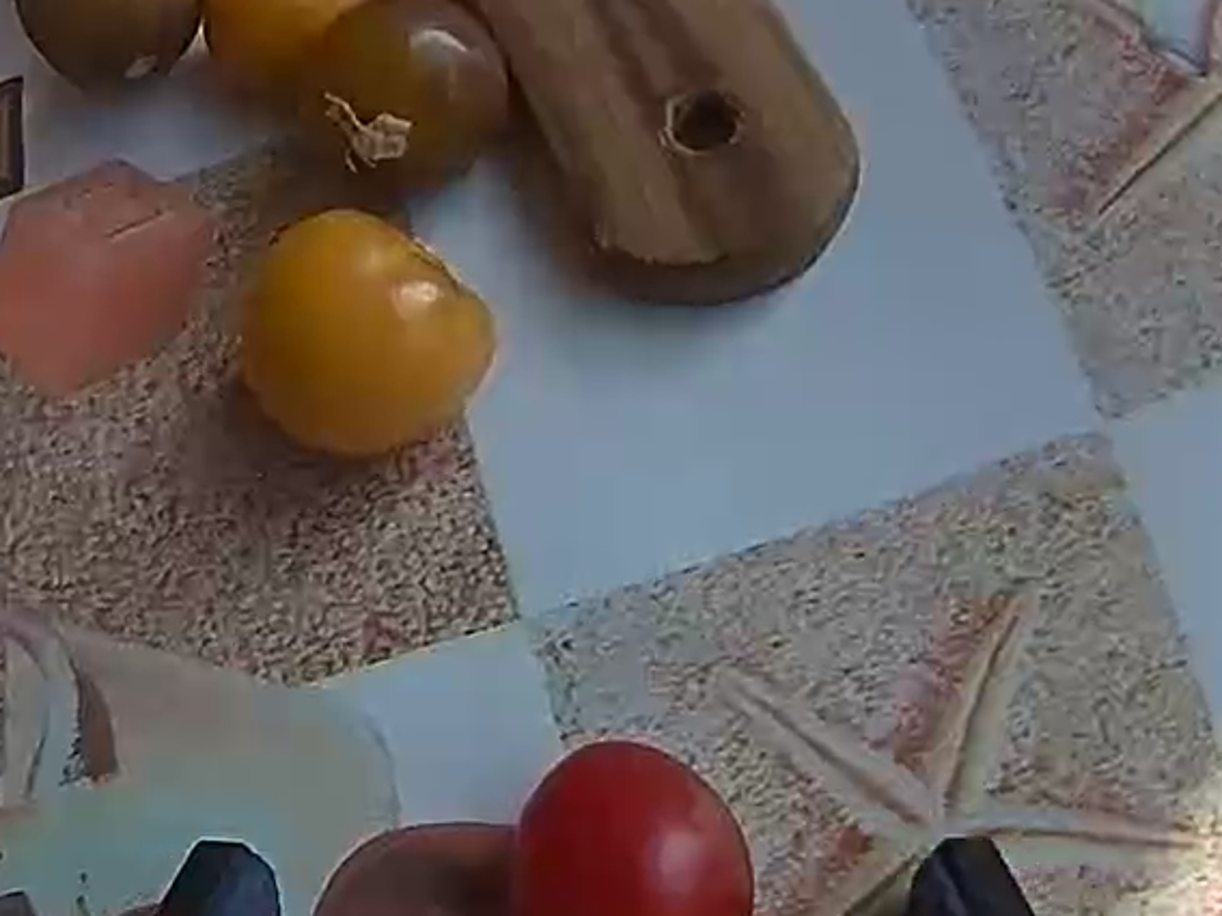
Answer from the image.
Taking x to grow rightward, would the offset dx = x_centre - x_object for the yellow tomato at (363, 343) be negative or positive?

positive

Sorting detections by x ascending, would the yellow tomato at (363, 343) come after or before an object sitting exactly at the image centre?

before

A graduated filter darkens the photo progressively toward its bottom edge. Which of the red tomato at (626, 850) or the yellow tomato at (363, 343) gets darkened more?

the red tomato

